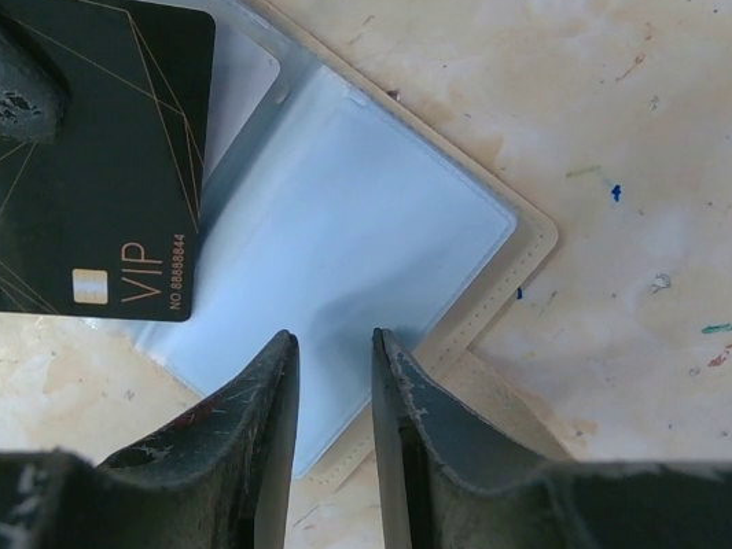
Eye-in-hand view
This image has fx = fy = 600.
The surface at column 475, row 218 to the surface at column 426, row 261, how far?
0.6 inches

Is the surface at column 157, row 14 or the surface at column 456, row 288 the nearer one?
the surface at column 157, row 14

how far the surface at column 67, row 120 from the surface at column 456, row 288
3.9 inches

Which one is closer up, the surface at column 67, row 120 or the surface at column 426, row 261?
the surface at column 67, row 120

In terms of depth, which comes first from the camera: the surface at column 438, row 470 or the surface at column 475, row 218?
the surface at column 438, row 470

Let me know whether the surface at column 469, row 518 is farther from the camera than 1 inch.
yes

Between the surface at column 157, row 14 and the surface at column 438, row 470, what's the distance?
4.1 inches

